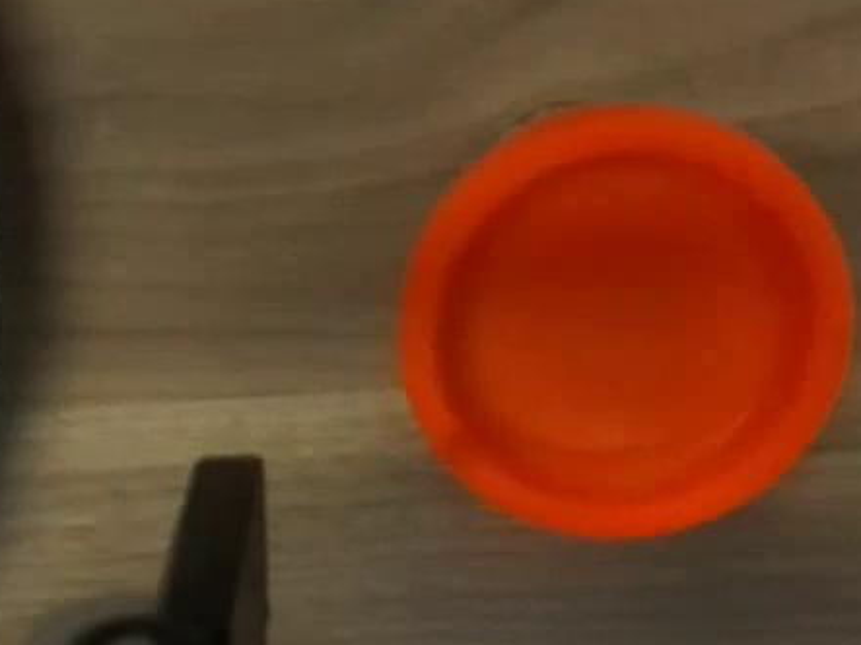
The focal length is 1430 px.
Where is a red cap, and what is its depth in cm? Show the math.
Location: (630, 309)
Edge pixels: (402, 300), (851, 345)
Size in the image = √((851 - 402)² + (345 - 300)²) = 451 px
Real size ≈ 5.1 cm
Depth = focal length · real size / size in the image = 1430 · 5.1 / 451 = 16.2 cm
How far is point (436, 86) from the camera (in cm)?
20.8
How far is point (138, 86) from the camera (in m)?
0.210
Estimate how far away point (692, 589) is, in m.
0.233
